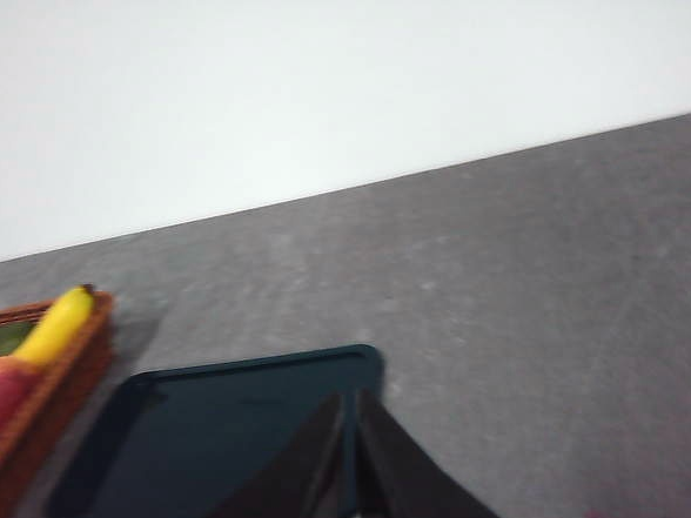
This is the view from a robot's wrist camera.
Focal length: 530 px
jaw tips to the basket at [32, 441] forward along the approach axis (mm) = 265
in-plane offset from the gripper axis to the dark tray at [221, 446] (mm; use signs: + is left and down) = +99, +203
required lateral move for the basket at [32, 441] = left
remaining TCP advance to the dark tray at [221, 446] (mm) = 240
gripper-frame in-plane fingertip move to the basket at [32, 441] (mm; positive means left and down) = +265, +216
